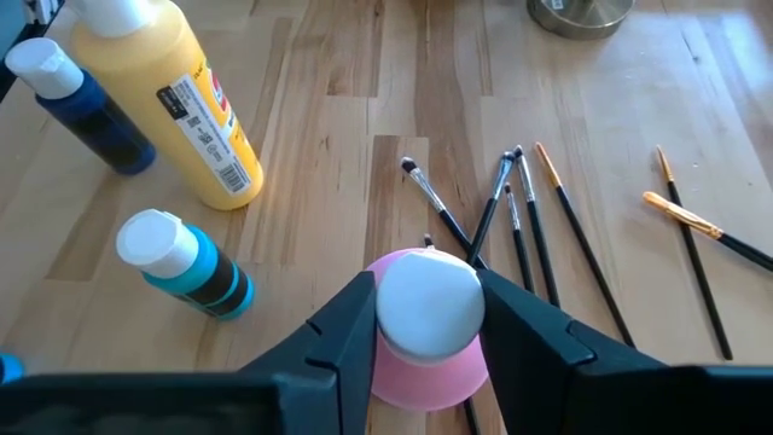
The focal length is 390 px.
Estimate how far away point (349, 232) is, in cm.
28.0
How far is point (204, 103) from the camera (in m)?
0.201
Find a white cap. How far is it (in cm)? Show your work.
Location: (157, 243)
Endpoints: (144, 271), (171, 216)
Apparent span = √((171 - 144)² + (271 - 216)²) = 61 px
Actual span ≈ 2.6 cm
Depth = focal length · actual span / apparent span = 390 · 2.6 / 61 = 16.6 cm
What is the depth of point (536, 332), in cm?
6.9
